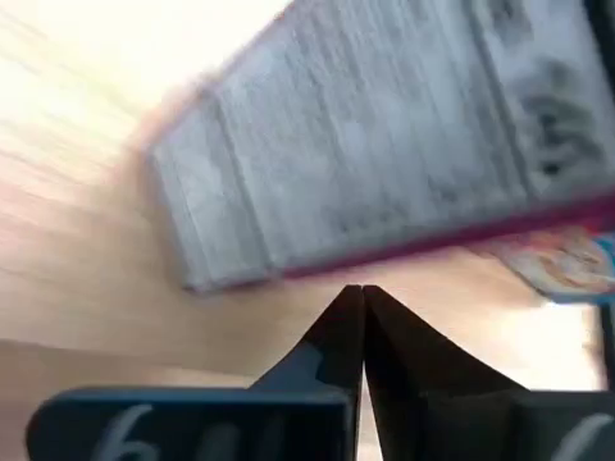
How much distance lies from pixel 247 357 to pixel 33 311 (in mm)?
51

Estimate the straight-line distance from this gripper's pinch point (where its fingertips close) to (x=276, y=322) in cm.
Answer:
2.8

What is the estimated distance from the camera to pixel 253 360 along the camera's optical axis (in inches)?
4.46

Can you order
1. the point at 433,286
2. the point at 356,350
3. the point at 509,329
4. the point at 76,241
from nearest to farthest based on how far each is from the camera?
the point at 356,350 < the point at 76,241 < the point at 433,286 < the point at 509,329

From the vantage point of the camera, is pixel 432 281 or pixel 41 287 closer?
pixel 41 287

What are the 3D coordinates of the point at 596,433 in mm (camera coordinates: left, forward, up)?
(-25, 35, -18)

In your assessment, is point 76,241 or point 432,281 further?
point 432,281

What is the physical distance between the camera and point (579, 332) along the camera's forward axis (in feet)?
1.289

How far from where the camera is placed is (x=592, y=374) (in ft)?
1.298

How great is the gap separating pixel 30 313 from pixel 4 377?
4.6 cm

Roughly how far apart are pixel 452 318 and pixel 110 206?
150 millimetres

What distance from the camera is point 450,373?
0.061 meters

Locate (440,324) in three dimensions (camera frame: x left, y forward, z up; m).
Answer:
(-0.058, 0.179, -0.041)

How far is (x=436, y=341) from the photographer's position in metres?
0.072

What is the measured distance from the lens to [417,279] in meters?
0.173

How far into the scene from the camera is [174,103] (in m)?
0.115

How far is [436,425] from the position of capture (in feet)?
0.179

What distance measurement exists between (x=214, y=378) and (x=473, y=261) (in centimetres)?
14.7

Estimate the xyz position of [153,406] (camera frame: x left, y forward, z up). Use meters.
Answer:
(0.013, 0.035, -0.015)

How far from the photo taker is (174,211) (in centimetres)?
10.9

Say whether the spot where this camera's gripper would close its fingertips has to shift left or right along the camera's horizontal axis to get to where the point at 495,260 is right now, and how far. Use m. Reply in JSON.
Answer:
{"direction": "right", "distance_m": 0.087}

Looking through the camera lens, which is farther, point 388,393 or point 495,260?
point 495,260

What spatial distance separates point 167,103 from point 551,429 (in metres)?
0.111

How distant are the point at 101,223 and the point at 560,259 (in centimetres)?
19.9

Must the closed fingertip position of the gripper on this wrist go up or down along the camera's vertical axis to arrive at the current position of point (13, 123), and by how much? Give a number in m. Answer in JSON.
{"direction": "up", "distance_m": 0.042}

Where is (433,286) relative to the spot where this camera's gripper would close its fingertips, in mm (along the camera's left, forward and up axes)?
(-40, 71, -4)

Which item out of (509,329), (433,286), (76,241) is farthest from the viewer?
(509,329)
